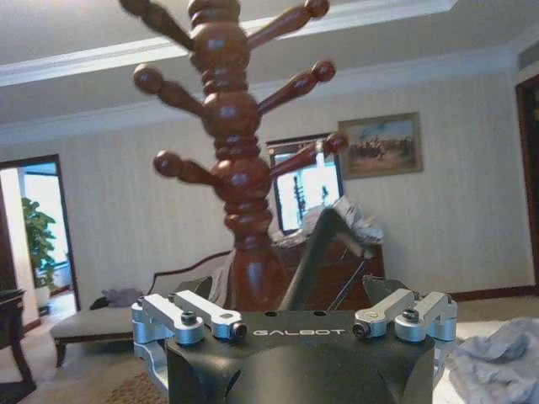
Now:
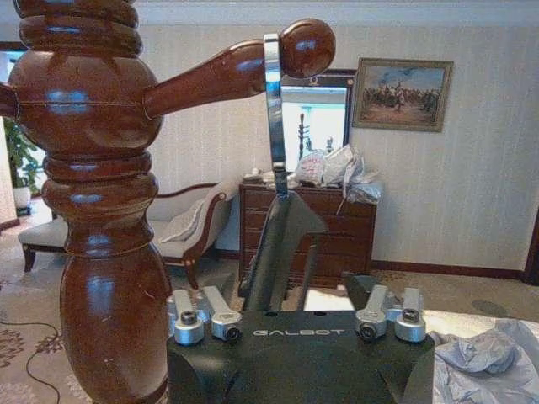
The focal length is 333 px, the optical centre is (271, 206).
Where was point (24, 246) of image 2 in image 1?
[56, 340]
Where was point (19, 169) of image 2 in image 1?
[38, 270]
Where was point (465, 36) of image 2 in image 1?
[422, 90]
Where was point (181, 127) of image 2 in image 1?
[191, 208]
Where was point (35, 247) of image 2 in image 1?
[67, 340]
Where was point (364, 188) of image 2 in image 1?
[366, 232]
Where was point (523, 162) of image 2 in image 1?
[502, 185]
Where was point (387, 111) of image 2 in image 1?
[372, 161]
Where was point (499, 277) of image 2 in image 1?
[514, 295]
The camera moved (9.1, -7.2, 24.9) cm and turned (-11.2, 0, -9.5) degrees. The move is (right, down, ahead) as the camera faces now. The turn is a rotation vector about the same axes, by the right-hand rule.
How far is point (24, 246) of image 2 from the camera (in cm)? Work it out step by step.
Match in image 1: (56, 340)
Lens distortion: small
Without the rotation = (56, 340) rotated by (11.2, 0, 9.5) degrees = (53, 235)
Shift in x = 53 - 24 = 29 px
Pixels from centre = 53 - 271 = -218 px
Depth = (focal length * move right - pixels from centre * move ahead) / shift = (333 * 9.1 - (-218) * 24.9) / 29 = (3030.3 - (-5428.2)) / 29 = 8458.5 / 29 = 291.7 cm
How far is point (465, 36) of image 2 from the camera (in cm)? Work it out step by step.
Match in image 1: (422, 90)
Lens distortion: small
Without the rotation = (422, 90) rotated by (11.2, 0, 9.5) degrees = (459, 41)
Shift in x = 459 - 465 = -6 px, too small to triangulate
Depth by eye: about 285.8 cm
